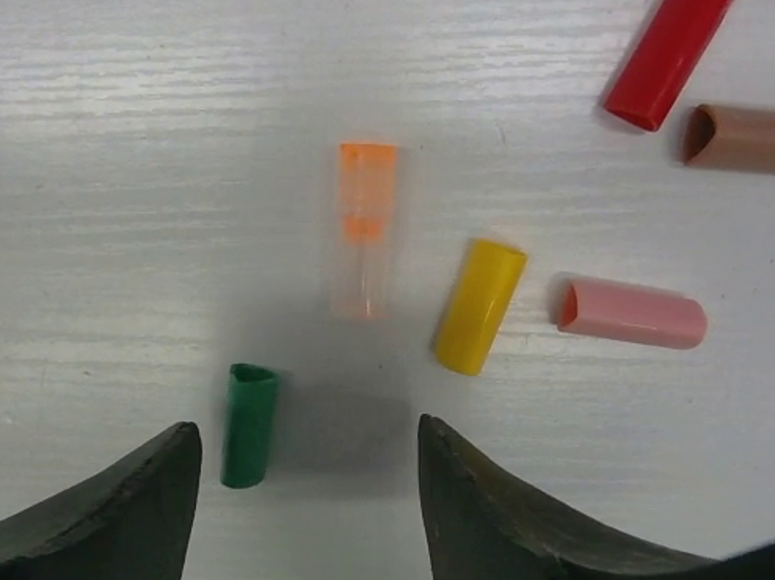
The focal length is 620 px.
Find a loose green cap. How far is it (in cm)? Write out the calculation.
Position in the image: (248, 425)
Edge pixels: (240, 487), (255, 366)
Apparent size = √((255 − 240)² + (487 − 366)²) = 122 px
Actual size ≈ 3.2 cm
Distance = focal length × actual size / apparent size = 620 × 3.2 / 122 = 16.3 cm
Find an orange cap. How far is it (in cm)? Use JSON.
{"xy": [364, 229], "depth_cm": 14.4}
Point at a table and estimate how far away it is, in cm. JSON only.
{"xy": [13, 210], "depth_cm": 14.5}
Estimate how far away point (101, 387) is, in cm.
15.9
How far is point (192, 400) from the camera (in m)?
0.160
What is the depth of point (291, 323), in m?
0.152
